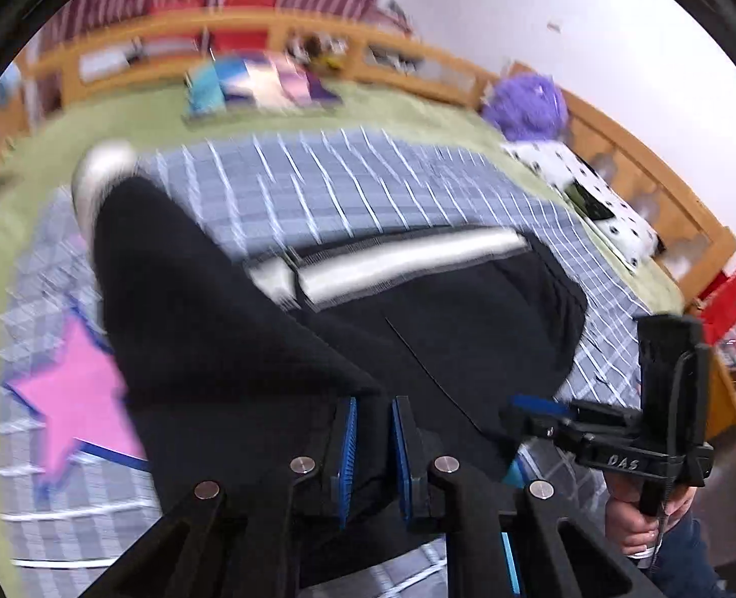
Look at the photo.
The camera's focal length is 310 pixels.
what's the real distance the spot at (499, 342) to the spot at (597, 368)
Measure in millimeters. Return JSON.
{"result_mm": 202}

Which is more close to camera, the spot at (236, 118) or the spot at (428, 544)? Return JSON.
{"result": "spot at (428, 544)"}

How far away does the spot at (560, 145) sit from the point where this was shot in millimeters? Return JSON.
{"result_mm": 1023}

